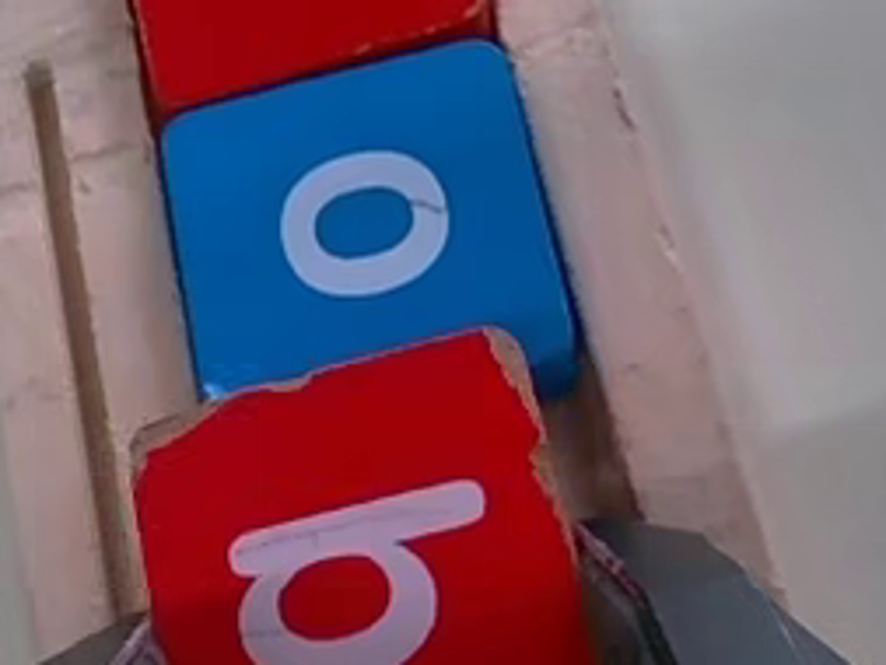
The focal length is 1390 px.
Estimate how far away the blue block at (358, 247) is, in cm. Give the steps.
Physical span ≈ 3.0 cm
Edges: (183, 283), (544, 211)
Span in pixels = √((544 − 183)² + (283 − 211)²) = 368 px
Distance = focal length × physical span ÷ span in pixels = 1390 × 3.0 ÷ 368 = 11.3 cm
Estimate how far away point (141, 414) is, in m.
0.12
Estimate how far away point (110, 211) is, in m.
0.12
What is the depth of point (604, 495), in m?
0.11
